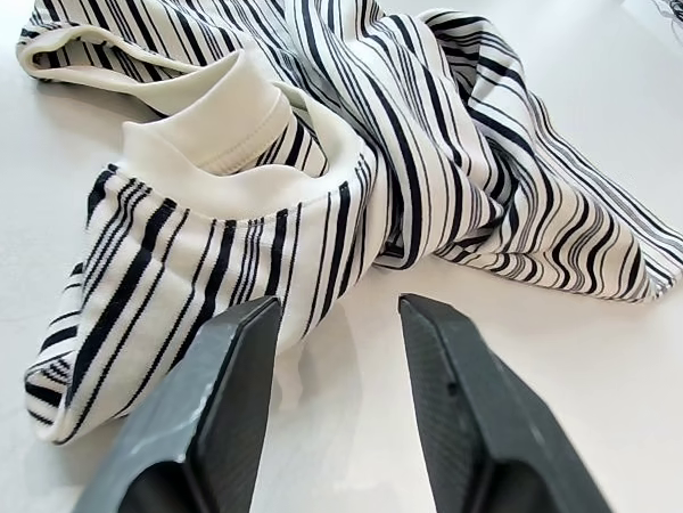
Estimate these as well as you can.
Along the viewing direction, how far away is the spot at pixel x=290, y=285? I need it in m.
0.115
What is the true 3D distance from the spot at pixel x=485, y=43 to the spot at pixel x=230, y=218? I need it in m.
0.157
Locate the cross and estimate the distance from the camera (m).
Not in the image.
